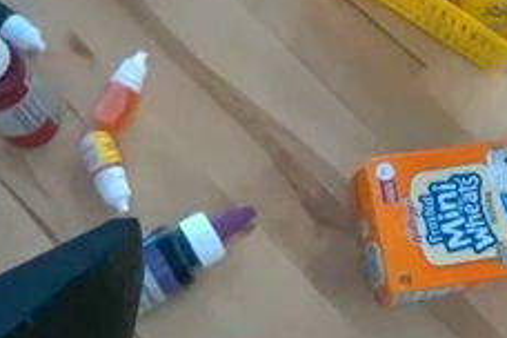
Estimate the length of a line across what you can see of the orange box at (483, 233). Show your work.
True size ≈ 7.3 cm
Edges: (466, 145), (493, 282)
Size in pixels = √((493 - 466)² + (282 - 145)²) = 140 px
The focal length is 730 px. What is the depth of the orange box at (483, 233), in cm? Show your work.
Distance from the camera = focal length · true size / size in pixels = 730 · 7.3 / 140 = 38.1 cm
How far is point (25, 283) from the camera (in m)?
0.08
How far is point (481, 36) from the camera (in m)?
0.41
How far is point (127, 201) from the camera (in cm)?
39.5
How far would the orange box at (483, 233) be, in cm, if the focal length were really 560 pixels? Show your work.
Distance from the camera = focal length · true size / size in pixels = 560 · 7.3 / 140 = 29.2 cm
